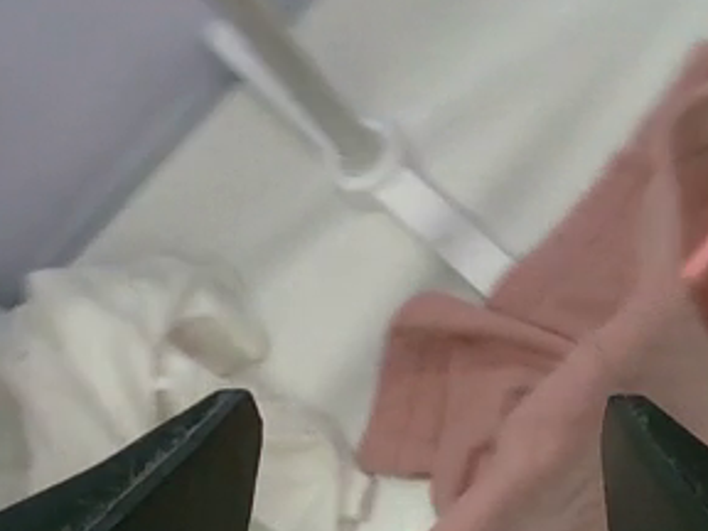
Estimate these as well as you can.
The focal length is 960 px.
Question: Estimate depth: the surface at (274, 330).
[A] 38.2 centimetres
[B] 65.9 centimetres
Answer: B

Question: Estimate depth: the surface at (229, 251).
[A] 42.9 centimetres
[B] 69.8 centimetres
[C] 113.7 centimetres
Answer: B

Question: Estimate depth: the surface at (546, 11).
[A] 37.9 centimetres
[B] 122.5 centimetres
[C] 68.1 centimetres
[D] 21.1 centimetres
Answer: C

Question: Estimate depth: the surface at (325, 279).
[A] 66.0 centimetres
[B] 116.0 centimetres
Answer: A

Question: Estimate depth: the surface at (175, 6).
[A] 103.5 centimetres
[B] 72.3 centimetres
Answer: B

Question: Estimate depth: the surface at (357, 215).
[A] 67.1 centimetres
[B] 102.3 centimetres
Answer: A

